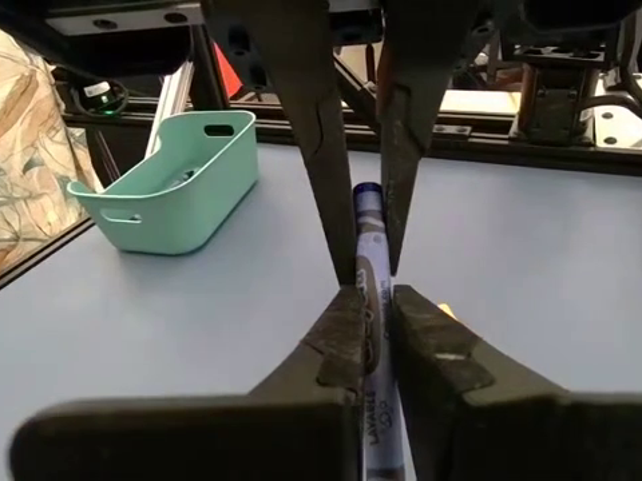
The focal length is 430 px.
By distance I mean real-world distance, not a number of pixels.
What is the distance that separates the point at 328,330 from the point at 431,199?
29.0 centimetres

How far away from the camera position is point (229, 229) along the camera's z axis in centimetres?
36.0

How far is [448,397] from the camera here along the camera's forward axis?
2.53 inches

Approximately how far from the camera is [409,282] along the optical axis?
10.87 inches

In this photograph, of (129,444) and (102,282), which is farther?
(102,282)

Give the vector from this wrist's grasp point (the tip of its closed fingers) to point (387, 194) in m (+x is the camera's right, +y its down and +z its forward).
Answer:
(0.003, -0.030, 0.003)

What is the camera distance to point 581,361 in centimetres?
21.0

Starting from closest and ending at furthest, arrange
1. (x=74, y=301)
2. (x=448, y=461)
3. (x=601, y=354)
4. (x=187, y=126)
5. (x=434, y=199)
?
1. (x=448, y=461)
2. (x=601, y=354)
3. (x=74, y=301)
4. (x=434, y=199)
5. (x=187, y=126)

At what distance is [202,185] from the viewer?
1.038ft

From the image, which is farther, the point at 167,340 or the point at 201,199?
the point at 201,199

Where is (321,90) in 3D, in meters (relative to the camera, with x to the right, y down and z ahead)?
(0.000, -0.037, 0.107)

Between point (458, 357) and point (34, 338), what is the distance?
30.4 cm

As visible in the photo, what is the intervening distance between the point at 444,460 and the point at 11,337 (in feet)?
1.037

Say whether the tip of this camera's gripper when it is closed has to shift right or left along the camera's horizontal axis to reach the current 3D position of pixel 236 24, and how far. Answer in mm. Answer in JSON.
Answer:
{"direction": "left", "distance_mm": 35}

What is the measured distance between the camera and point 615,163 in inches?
13.25

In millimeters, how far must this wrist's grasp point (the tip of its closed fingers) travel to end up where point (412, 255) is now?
195

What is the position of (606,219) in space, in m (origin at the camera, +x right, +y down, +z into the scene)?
(0.201, -0.015, 0.296)

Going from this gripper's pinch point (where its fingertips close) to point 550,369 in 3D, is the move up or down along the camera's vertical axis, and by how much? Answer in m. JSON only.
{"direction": "down", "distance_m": 0.045}

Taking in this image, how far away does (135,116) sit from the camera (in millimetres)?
588

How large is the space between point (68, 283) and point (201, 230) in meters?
0.107

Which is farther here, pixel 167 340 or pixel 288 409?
pixel 167 340

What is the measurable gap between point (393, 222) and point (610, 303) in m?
0.193

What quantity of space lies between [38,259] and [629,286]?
0.429 metres

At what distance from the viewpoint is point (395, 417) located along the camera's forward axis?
0.091 metres

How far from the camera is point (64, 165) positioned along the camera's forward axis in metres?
1.884

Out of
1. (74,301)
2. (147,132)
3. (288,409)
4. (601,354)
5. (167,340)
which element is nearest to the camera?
(288,409)

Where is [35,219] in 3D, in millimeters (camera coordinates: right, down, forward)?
(-1199, -88, 1851)
